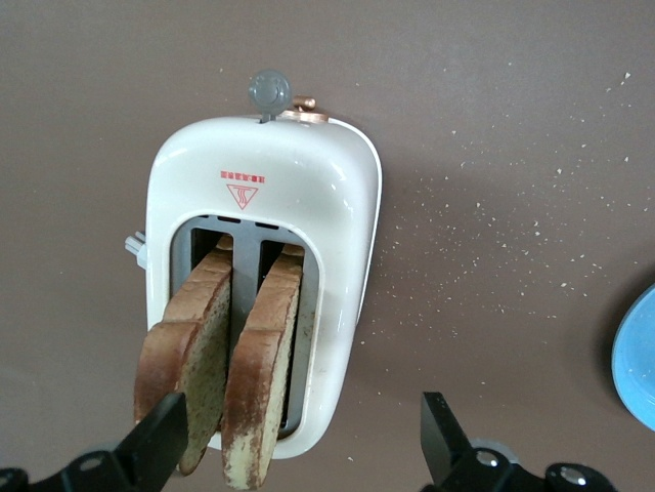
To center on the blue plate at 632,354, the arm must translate right.
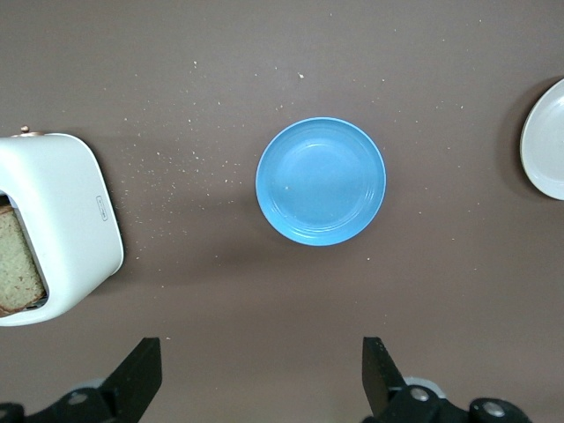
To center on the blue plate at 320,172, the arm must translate right.
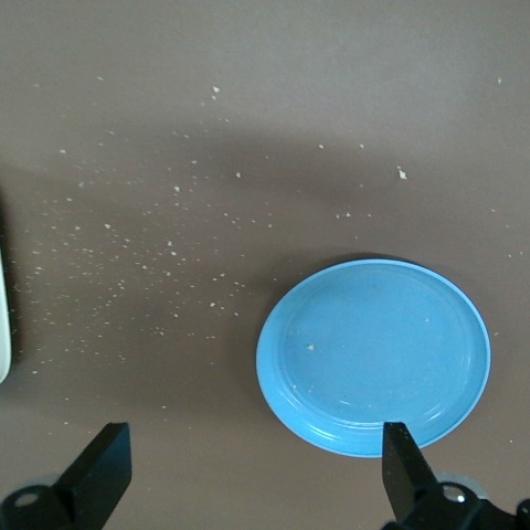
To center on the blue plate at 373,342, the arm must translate right.
